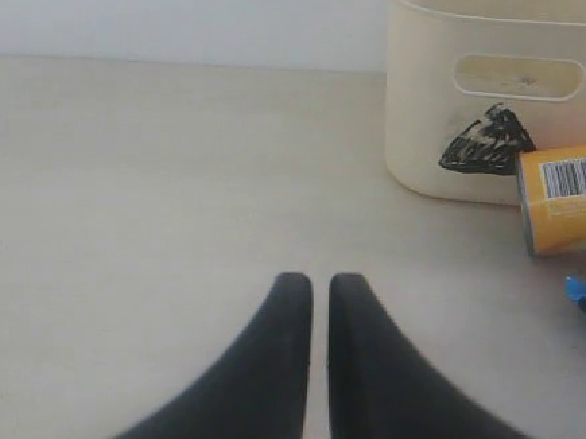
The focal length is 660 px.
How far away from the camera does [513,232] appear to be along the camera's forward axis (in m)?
0.447

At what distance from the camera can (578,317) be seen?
1.251 ft

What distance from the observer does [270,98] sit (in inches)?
24.57

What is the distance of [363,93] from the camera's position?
0.631 metres

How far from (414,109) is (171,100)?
0.894 feet

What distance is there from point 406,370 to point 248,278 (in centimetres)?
33.9

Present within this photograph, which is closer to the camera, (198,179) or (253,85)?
(198,179)

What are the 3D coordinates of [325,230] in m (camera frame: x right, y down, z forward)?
(0.022, 0.008, 0.452)

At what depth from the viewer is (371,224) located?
18.04 inches

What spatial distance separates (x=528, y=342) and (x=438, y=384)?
1.037 feet

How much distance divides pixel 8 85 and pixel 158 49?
0.480 ft

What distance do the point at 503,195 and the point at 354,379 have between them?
41.0 centimetres

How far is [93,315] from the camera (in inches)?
15.51

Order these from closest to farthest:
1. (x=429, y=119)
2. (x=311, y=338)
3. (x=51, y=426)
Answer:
(x=311, y=338), (x=51, y=426), (x=429, y=119)

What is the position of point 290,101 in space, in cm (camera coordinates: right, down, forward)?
(-0.3, -11.1, 61.8)

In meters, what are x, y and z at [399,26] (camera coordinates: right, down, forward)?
(0.068, -0.123, 0.413)

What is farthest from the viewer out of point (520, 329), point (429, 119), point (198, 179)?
point (198, 179)

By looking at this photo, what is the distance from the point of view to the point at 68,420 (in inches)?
13.25

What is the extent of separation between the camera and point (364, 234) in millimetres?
448

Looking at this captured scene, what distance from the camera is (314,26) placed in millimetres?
657

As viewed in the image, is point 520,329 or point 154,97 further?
point 154,97

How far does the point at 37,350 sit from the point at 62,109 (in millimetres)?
300

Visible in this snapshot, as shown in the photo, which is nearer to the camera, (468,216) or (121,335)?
(121,335)
